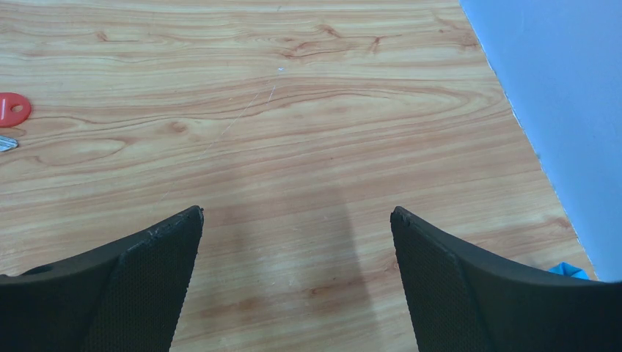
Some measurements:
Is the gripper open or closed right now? The gripper is open, with a wide gap between its fingers.
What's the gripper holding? Nothing, it's empty.
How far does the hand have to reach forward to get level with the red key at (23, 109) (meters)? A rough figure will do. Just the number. 0.06
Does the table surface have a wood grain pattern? Yes, it has a light wood grain pattern.
